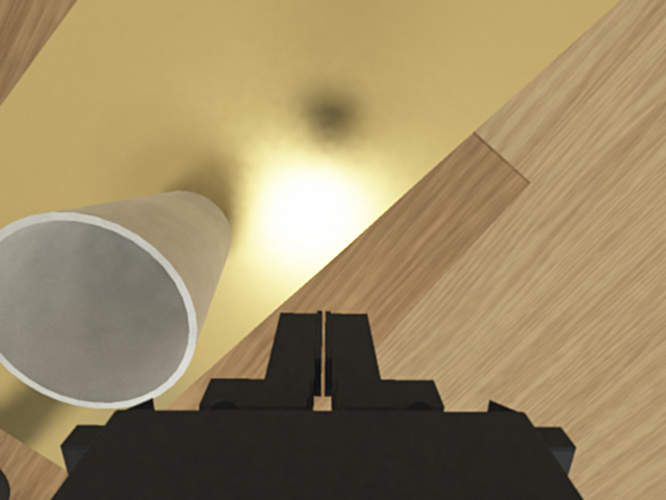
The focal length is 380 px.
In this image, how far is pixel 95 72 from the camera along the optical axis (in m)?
0.224

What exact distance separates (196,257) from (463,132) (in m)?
0.176

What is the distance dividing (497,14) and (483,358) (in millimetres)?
1045

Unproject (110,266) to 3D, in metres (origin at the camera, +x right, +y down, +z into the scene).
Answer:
(-0.130, 0.009, 0.222)

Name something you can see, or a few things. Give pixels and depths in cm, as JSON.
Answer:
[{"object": "cup", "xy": [109, 296], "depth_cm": 21.4}]

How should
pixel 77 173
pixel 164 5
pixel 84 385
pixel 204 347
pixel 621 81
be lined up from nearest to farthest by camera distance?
pixel 84 385 → pixel 164 5 → pixel 77 173 → pixel 204 347 → pixel 621 81

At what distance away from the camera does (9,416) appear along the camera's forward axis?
305mm

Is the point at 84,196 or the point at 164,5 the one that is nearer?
the point at 164,5

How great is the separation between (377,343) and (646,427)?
139.4 centimetres

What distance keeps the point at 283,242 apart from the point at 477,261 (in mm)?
846

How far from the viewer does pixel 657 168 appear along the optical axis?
3.031ft

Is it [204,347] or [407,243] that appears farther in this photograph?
[204,347]

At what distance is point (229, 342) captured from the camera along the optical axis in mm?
286

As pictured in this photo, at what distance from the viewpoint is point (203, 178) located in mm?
245

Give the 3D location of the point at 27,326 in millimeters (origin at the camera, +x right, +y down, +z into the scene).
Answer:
(-135, 34, 168)

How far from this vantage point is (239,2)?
21.3 cm

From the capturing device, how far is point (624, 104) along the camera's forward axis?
0.875 metres

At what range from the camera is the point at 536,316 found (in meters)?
1.054
